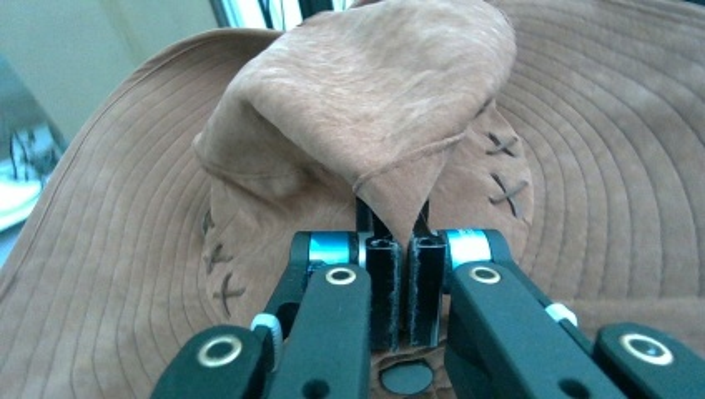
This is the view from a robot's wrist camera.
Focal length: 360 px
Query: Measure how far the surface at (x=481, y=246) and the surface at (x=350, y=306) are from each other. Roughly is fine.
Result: about 4 centimetres
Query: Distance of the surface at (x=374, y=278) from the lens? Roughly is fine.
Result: about 9 centimetres
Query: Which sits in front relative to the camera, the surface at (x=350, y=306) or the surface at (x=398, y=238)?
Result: the surface at (x=350, y=306)
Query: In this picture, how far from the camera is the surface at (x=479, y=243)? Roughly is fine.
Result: about 9 centimetres
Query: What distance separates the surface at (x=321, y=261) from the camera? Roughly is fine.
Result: about 9 centimetres
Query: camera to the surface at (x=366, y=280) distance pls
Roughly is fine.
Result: about 7 centimetres
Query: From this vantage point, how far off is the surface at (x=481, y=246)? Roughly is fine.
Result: about 9 centimetres
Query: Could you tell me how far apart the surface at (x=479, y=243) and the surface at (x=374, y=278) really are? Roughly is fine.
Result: about 3 centimetres
